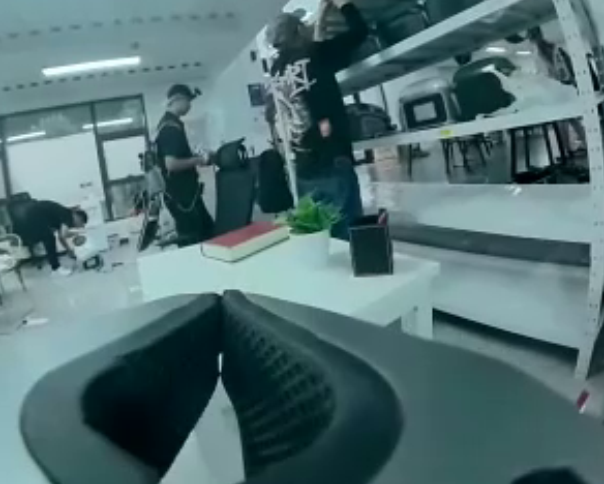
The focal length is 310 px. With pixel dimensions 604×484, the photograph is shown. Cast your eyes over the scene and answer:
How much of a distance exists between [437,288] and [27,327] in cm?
318.0

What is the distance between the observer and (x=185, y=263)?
109.8cm

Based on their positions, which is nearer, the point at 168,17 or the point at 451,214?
the point at 451,214

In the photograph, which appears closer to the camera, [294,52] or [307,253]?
[307,253]

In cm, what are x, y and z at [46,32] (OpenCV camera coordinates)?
(-296.1, -231.3, 229.2)

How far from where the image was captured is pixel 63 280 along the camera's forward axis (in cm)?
345.1

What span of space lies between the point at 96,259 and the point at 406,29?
15.052 feet

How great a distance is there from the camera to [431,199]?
77.70 inches

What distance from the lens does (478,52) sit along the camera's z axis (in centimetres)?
165.4

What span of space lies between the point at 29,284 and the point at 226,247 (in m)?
4.026

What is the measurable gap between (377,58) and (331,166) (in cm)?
68.5

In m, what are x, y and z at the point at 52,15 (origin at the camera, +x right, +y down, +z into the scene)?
(-2.606, -2.276, 2.023)

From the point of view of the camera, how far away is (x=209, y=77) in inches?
209.11

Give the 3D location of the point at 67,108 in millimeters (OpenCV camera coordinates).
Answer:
(-4210, -2200, 4249)

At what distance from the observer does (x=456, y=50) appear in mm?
1579

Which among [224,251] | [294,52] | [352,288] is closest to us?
[352,288]

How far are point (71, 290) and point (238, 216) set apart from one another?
8.898 ft

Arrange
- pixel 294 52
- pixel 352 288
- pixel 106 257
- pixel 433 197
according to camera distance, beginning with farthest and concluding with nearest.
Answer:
pixel 106 257, pixel 433 197, pixel 294 52, pixel 352 288

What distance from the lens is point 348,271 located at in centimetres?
83.5

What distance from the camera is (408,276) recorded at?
2.465 feet

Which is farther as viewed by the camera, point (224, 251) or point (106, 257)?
point (106, 257)

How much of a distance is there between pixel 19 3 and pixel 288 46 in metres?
2.913

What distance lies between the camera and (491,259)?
2.064 metres
